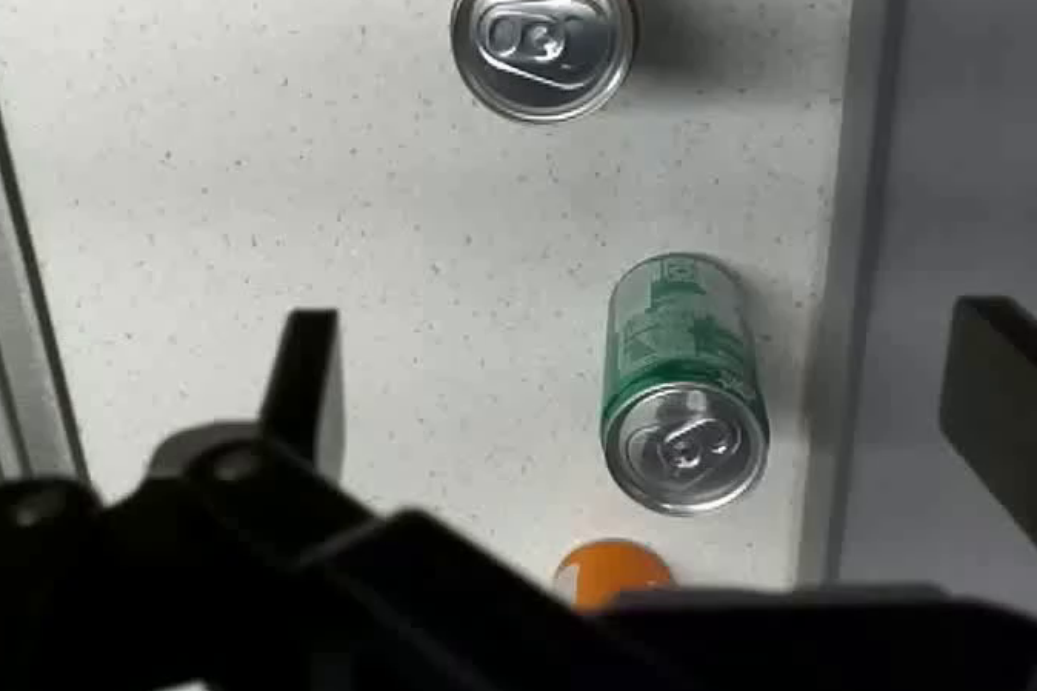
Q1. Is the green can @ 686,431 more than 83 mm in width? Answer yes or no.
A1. No.

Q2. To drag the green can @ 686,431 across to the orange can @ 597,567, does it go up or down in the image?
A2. Down.

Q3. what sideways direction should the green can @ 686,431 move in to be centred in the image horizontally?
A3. Left.

